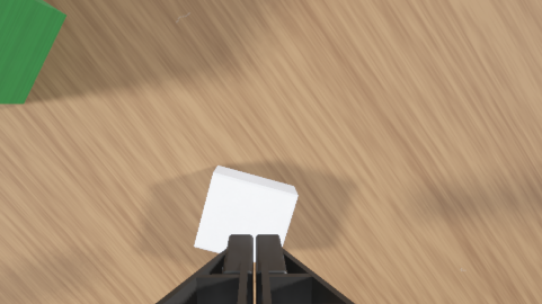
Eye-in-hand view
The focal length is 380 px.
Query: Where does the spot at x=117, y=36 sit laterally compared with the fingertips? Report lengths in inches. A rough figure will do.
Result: left 3 in
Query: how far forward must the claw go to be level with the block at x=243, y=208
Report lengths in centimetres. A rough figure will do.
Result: 4 cm
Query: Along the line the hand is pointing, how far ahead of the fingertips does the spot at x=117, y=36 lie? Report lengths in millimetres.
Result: 64 mm
